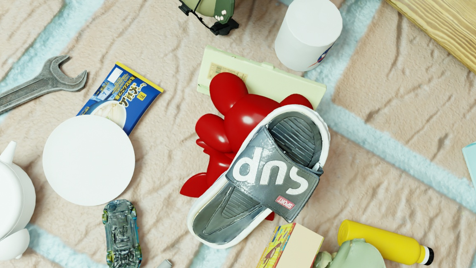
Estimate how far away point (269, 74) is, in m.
0.56
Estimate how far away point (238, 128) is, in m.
0.50
